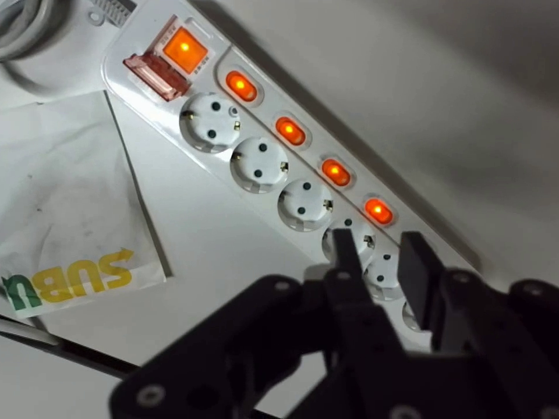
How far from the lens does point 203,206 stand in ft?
1.115

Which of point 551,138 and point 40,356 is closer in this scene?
point 551,138

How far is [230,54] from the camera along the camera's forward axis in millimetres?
275

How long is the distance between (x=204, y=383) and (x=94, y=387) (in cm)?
36.7

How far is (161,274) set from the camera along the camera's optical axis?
0.349 metres

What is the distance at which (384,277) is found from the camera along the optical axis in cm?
32.3

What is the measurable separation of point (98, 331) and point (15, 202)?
12.7 cm

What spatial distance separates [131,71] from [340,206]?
0.532 ft

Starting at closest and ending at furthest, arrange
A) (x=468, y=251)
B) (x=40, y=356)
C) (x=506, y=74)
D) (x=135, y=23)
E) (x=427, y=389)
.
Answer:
(x=427, y=389), (x=135, y=23), (x=506, y=74), (x=468, y=251), (x=40, y=356)

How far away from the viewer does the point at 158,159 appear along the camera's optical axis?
0.330 metres

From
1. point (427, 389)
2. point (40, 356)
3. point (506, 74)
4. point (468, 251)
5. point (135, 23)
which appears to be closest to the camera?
point (427, 389)

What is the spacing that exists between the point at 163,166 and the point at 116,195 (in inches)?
1.64

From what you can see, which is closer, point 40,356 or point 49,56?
point 49,56

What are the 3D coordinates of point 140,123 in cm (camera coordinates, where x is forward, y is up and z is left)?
(32.2, 6.4, 10.3)

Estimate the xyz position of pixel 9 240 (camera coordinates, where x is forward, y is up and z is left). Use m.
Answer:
(0.333, -0.024, 0.203)

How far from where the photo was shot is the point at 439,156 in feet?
1.047

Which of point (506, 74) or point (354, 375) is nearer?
point (354, 375)

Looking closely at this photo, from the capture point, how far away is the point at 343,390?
8.4cm

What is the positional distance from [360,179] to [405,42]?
10.1 cm

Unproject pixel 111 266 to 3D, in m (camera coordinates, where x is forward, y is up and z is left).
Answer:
(0.341, -0.045, 0.131)

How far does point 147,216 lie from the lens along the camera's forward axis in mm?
344

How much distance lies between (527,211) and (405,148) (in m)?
0.114

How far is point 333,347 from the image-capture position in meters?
0.109
